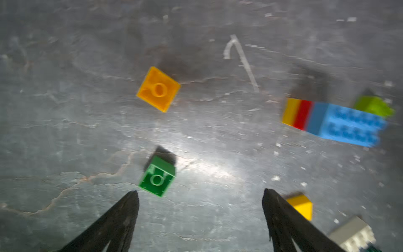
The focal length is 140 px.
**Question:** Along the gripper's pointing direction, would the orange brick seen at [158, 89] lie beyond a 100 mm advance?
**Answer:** No

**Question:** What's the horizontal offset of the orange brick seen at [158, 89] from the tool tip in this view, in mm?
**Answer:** left 43

